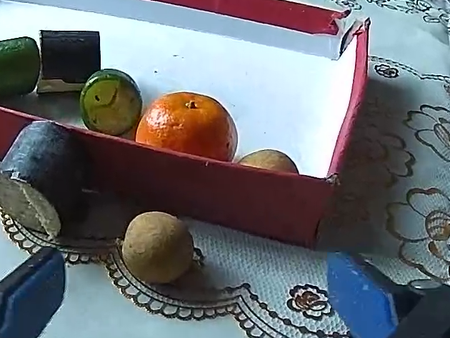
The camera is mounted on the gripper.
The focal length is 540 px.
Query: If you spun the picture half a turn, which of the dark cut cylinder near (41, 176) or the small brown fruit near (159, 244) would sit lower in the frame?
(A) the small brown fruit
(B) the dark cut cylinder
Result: (B)
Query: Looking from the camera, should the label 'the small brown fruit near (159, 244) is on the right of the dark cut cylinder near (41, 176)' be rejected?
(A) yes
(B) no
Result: (B)
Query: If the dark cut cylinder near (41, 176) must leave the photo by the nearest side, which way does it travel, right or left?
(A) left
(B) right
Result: (A)
